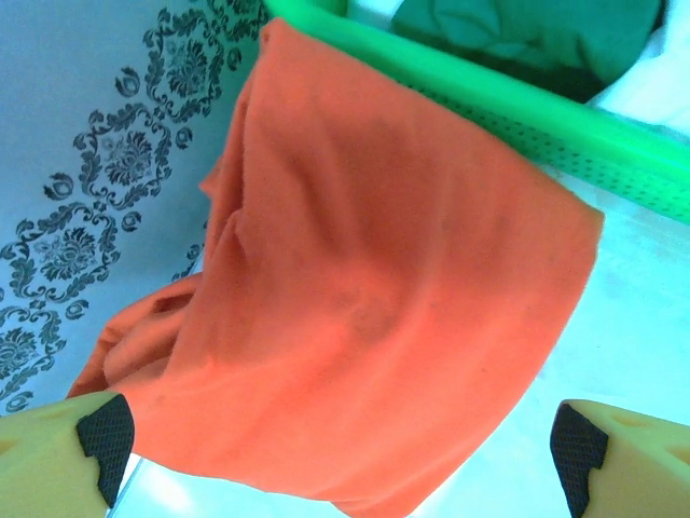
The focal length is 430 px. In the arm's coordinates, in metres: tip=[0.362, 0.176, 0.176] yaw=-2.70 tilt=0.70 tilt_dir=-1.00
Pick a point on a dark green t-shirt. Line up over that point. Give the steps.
Dark green t-shirt: pixel (518, 38)
Spot straight below the gripper: (360, 393)
Offset right in the image ≈ 0.077 m
Offset up in the image ≈ 0.168 m
Image right, in the arm's axes = (cos(yaw), sin(yaw)) = (cos(-2.70), sin(-2.70)) = (-0.904, -0.427)
Image up, in the arm's axes = (-sin(yaw), cos(yaw)) = (0.427, -0.904)
Move = offset right × image right + offset up × image up = 0.077 × (-0.904, -0.427) + 0.168 × (0.427, -0.904) = (0.002, -0.185) m
Target = tip + move = (0.362, 0.176) + (0.002, -0.185) = (0.364, -0.009) m
Length of the move = √(0.002² + (-0.185)²) = 0.185 m
Lined up already (within 0.02 m)? 0.185 ≥ 0.02, so no
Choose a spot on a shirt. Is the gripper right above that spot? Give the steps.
Shirt: pixel (367, 313)
Spot straight below the gripper: (360, 393)
Offset right in the image ≈ 0.002 m
Offset up in the image ≈ 0.031 m
Image right, in the arm's axes = (cos(yaw), sin(yaw)) = (cos(-2.70), sin(-2.70)) = (-0.904, -0.427)
Image up, in the arm's axes = (-sin(yaw), cos(yaw)) = (0.427, -0.904)
Move = offset right × image right + offset up × image up = 0.002 × (-0.904, -0.427) + 0.031 × (0.427, -0.904) = (0.011, -0.029) m
Target = tip + move = (0.362, 0.176) + (0.011, -0.029) = (0.373, 0.147) m
Length of the move = √(0.011² + (-0.029)²) = 0.031 m
Lined up (within 0.02 m)? 0.031 ≥ 0.02, so no
